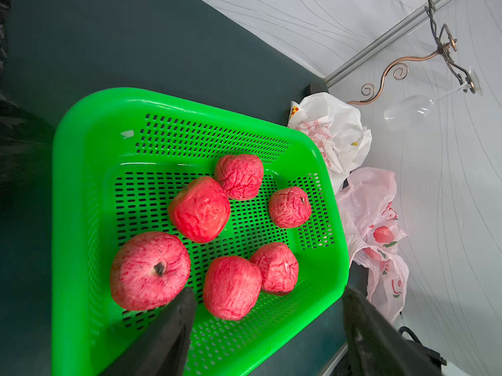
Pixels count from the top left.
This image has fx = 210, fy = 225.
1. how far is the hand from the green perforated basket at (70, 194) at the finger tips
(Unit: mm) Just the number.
157
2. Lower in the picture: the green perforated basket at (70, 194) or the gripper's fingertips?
the gripper's fingertips
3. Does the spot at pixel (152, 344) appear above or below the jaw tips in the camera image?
below
